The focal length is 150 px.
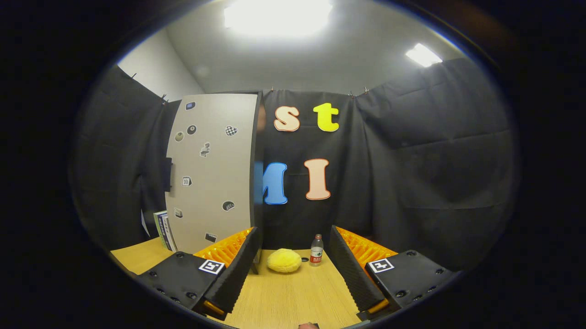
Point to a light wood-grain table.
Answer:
(284, 297)

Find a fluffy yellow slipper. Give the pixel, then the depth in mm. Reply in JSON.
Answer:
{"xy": [284, 260], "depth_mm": 571}

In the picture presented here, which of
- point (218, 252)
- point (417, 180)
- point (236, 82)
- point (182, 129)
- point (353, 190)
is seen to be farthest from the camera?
point (236, 82)

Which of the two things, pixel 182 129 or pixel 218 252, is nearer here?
pixel 218 252

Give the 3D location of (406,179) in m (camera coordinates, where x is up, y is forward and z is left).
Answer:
(-0.053, 0.632, -0.564)

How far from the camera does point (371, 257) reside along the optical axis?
3.21 inches

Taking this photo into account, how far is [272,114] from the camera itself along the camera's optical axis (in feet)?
3.009

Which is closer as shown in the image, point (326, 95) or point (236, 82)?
point (326, 95)

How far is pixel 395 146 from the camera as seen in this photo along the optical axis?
686 millimetres

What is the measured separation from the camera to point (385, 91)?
0.688 metres

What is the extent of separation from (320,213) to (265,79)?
4.638 ft

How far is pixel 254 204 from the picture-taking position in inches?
17.02

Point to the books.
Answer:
(164, 230)

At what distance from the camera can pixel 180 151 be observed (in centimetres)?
39.4

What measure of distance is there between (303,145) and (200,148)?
619 millimetres

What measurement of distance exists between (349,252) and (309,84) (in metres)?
1.406

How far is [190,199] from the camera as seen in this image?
1.279 ft

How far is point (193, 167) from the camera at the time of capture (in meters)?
0.397

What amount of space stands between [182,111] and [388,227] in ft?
3.889

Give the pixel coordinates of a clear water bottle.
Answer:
(316, 250)

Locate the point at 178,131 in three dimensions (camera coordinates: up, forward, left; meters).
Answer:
(0.160, 0.397, 0.428)
